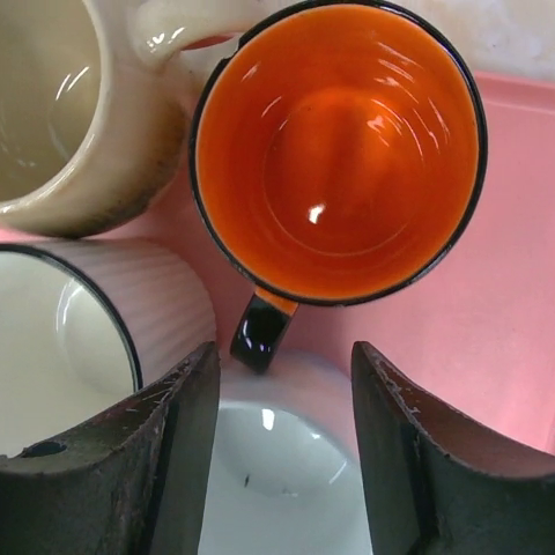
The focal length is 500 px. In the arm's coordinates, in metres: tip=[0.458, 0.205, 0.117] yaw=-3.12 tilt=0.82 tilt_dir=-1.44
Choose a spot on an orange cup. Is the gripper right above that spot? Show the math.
Orange cup: pixel (338, 150)
Going straight down, the gripper lands at: (312, 312)
Gap right in the picture ≈ 0.013 m
Gap up in the picture ≈ 0.067 m
Picture right, in the arm's axes = (cos(yaw), sin(yaw)) = (cos(-3.12), sin(-3.12)) = (-1.000, -0.022)
Picture up, in the arm's axes = (-sin(yaw), cos(yaw)) = (0.022, -1.000)
Move = gap right × picture right + gap up × picture up = 0.013 × (-1.000, -0.022) + 0.067 × (0.022, -1.000) = (-0.012, -0.067) m
New position = tip + move = (0.458, 0.205) + (-0.012, -0.067) = (0.446, 0.138) m
Length of the move = √((-0.012)² + (-0.067)²) = 0.068 m
Lined up (within 0.02 m)? 0.068 ≥ 0.02, so no
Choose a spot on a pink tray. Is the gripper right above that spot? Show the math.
Pink tray: pixel (548, 266)
Going straight down, the gripper lands at: (312, 312)
Gap right in the picture ≈ 0.107 m
Gap up in the picture ≈ 0.022 m
Picture right, in the arm's axes = (cos(yaw), sin(yaw)) = (cos(-3.12), sin(-3.12)) = (-1.000, -0.022)
Picture up, in the arm's axes = (-sin(yaw), cos(yaw)) = (0.022, -1.000)
Move = gap right × picture right + gap up × picture up = 0.107 × (-1.000, -0.022) + 0.022 × (0.022, -1.000) = (-0.107, -0.024) m
New position = tip + move = (0.458, 0.205) + (-0.107, -0.024) = (0.351, 0.181) m
Length of the move = √((-0.107)² + (-0.024)²) = 0.110 m
Lined up (within 0.02 m)? 0.110 ≥ 0.02, so no
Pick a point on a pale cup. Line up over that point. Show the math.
Pale cup: pixel (282, 463)
Going straight down, the gripper lands at: (312, 312)
Gap right in the picture ≈ -0.015 m
Gap up in the picture ≈ -0.076 m
Picture right, in the arm's axes = (cos(yaw), sin(yaw)) = (cos(-3.12), sin(-3.12)) = (-1.000, -0.022)
Picture up, in the arm's axes = (-sin(yaw), cos(yaw)) = (0.022, -1.000)
Move = gap right × picture right + gap up × picture up = -0.015 × (-1.000, -0.022) + (-0.076) × (0.022, -1.000) = (0.013, 0.076) m
New position = tip + move = (0.458, 0.205) + (0.013, 0.076) = (0.471, 0.281) m
Length of the move = √(0.013² + 0.076²) = 0.077 m
Lined up before the move (within 0.02 m)? 0.077 ≥ 0.02, so no
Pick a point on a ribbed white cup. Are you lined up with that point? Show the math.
Ribbed white cup: pixel (5, 347)
Going straight down, the gripper lands at: (312, 312)
Gap right in the picture ≈ -0.122 m
Gap up in the picture ≈ -0.010 m
Picture right, in the arm's axes = (cos(yaw), sin(yaw)) = (cos(-3.12), sin(-3.12)) = (-1.000, -0.022)
Picture up, in the arm's axes = (-sin(yaw), cos(yaw)) = (0.022, -1.000)
Move = gap right × picture right + gap up × picture up = -0.122 × (-1.000, -0.022) + (-0.010) × (0.022, -1.000) = (0.122, 0.013) m
New position = tip + move = (0.458, 0.205) + (0.122, 0.013) = (0.580, 0.218) m
Length of the move = √(0.122² + 0.013²) = 0.123 m
Lined up (within 0.02 m)? 0.123 ≥ 0.02, so no
